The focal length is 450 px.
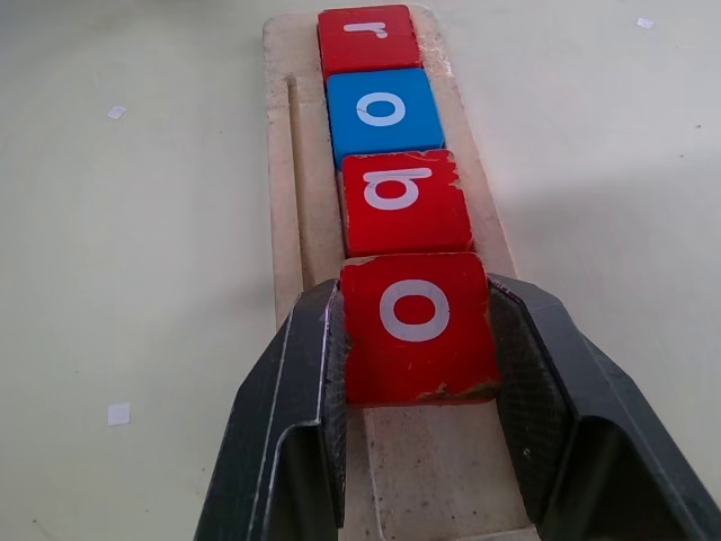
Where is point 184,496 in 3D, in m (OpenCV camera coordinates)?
(-0.036, 0.048, 0.093)

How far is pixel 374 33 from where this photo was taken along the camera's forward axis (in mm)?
144

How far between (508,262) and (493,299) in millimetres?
29

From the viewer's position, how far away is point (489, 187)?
0.122 meters

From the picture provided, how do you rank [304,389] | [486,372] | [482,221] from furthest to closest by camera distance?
[482,221], [486,372], [304,389]

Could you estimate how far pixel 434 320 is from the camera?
3.47 inches

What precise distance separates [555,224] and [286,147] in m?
0.079

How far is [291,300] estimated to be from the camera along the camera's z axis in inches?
4.32

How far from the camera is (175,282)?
11.5 centimetres

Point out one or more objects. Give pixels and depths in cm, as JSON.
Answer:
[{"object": "wooden tray", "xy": [287, 169], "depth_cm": 12.7}]

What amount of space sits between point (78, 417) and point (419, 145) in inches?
4.25

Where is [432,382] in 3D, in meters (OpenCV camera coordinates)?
(0.014, 0.021, 0.082)

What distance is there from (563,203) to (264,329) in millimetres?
89

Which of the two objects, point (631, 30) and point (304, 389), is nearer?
point (304, 389)

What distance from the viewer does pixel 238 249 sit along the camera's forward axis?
11.9cm

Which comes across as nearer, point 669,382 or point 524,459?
point 524,459

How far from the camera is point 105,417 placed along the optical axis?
3.96 inches

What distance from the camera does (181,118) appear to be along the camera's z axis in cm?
14.1
